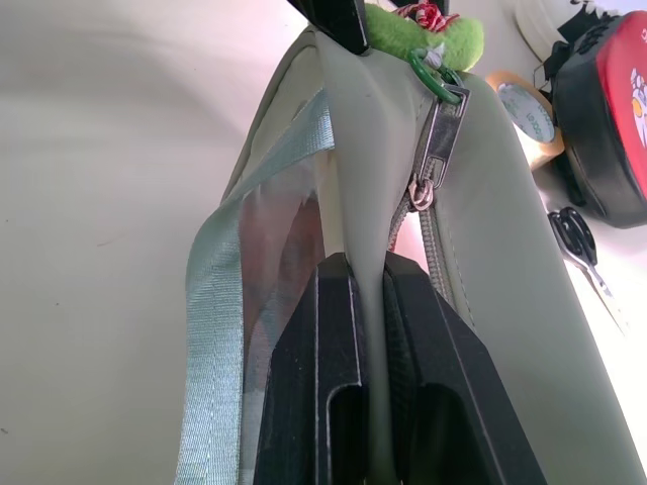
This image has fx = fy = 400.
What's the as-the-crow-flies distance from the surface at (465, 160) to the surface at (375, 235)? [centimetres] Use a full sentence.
As the crow flies, the surface at (465, 160) to the surface at (375, 235) is 4.7 cm.
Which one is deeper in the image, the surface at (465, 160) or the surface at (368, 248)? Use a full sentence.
Between the surface at (368, 248) and the surface at (465, 160), the one lying at greater depth is the surface at (465, 160).
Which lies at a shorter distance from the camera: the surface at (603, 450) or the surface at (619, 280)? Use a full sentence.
Looking at the surface at (603, 450) and the surface at (619, 280), the camera sits closer to the surface at (603, 450).
